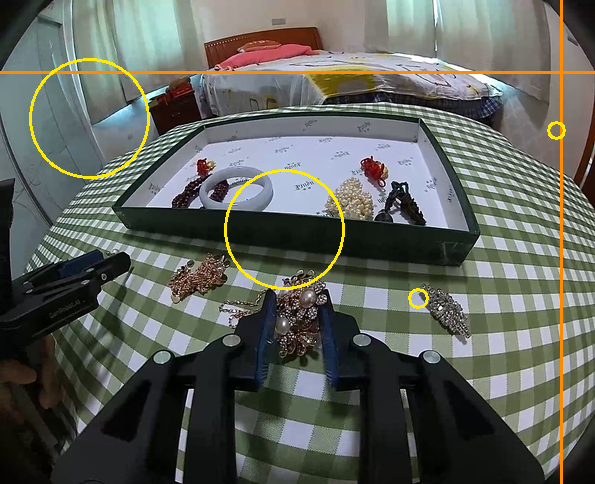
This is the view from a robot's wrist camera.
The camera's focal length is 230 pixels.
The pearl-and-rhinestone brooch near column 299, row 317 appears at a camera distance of 4 inches.
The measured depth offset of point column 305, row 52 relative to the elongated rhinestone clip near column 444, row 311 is 61 inches.
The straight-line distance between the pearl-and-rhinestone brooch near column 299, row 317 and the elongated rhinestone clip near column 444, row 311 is 3 inches.
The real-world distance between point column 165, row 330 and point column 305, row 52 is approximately 95 inches.
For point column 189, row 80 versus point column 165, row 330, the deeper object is point column 189, row 80.
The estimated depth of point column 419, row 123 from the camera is 9 inches.
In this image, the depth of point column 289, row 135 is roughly 12 inches.
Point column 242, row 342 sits 3 inches from the camera.
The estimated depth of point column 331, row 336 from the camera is 3 inches.
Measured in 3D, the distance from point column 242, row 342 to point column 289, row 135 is 12 inches.
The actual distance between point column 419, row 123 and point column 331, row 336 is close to 11 inches.
